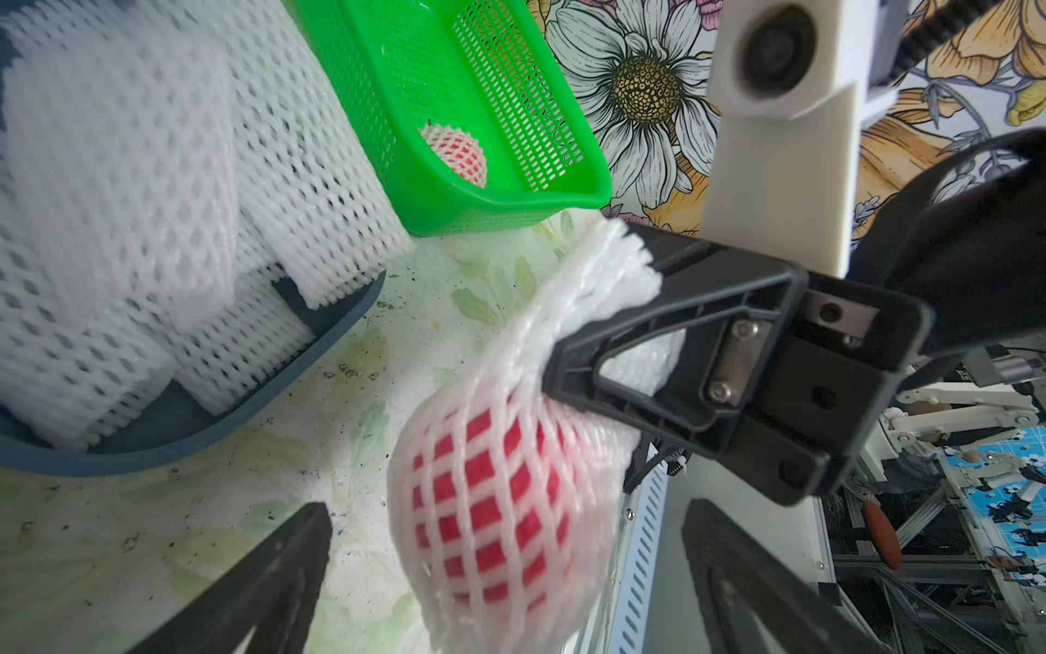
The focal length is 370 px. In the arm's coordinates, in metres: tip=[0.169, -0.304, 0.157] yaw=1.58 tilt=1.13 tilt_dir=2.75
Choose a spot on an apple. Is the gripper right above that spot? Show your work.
Apple: at (486, 476)
Going straight down, the gripper lands at: (512, 524)
Offset right in the picture ≈ -0.014 m
Offset up in the picture ≈ 0.009 m
Picture right, in the arm's axes = (cos(yaw), sin(yaw)) = (cos(1.58), sin(1.58)) = (-0.009, 1.000)
Picture up, in the arm's axes = (-sin(yaw), cos(yaw)) = (-1.000, -0.009)
Move = offset right · picture right + offset up · picture up = -0.014 · (-0.009, 1.000) + 0.009 · (-1.000, -0.009) = (-0.009, -0.014) m
Target = tip + move = (0.169, -0.304) + (-0.009, -0.014) = (0.160, -0.318) m
Length of the move = √((-0.009)² + (-0.014)²) = 0.017 m
Lined up (within 0.02 m)? 0.017 < 0.02, so yes
